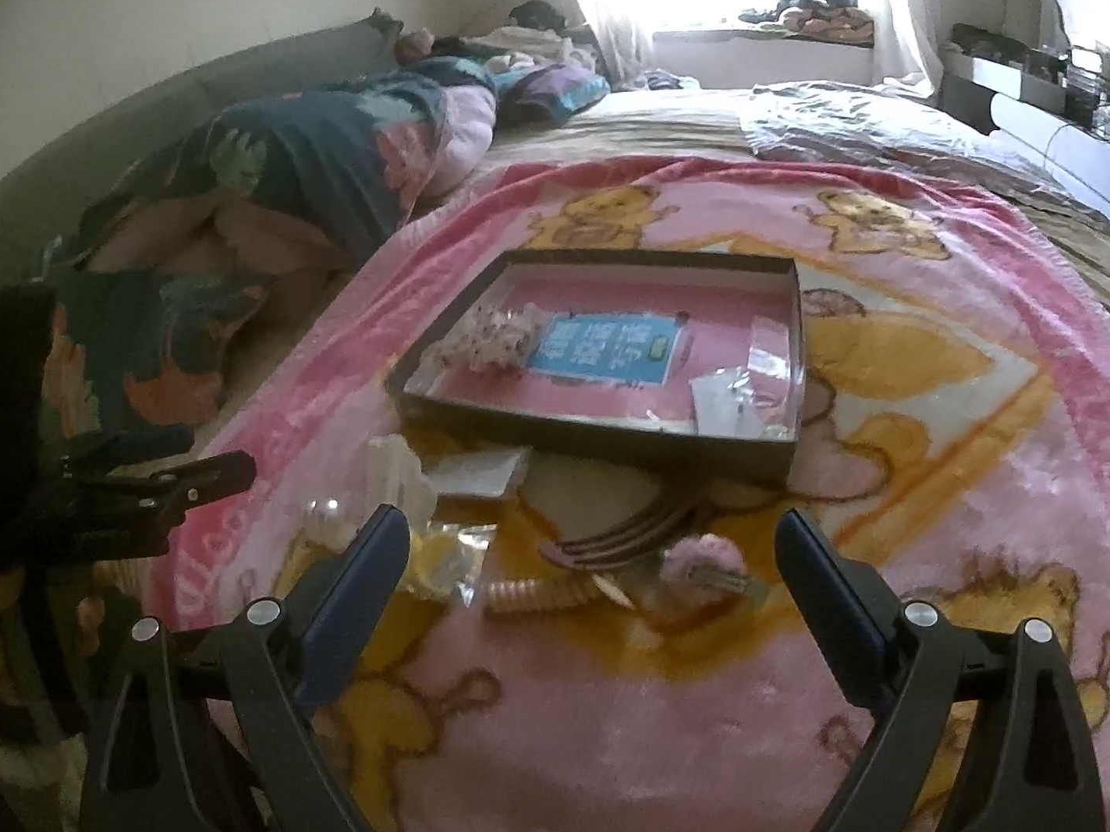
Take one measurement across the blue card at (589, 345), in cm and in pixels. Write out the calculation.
Real size ≈ 11.7 cm
Endpoints: (539, 342), (673, 351)
Size in pixels = √((673 − 539)² + (351 − 342)²) = 134 px
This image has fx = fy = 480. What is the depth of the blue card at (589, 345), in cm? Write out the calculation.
Distance from the camera = focal length × real size / size in pixels = 480 × 11.7 / 134 = 41.9 cm
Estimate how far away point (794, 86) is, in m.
1.356
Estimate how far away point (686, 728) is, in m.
0.173
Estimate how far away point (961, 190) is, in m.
0.574
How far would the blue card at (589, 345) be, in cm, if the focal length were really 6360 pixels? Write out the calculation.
Distance from the camera = focal length × real size / size in pixels = 6360 × 11.7 / 134 = 555.3 cm
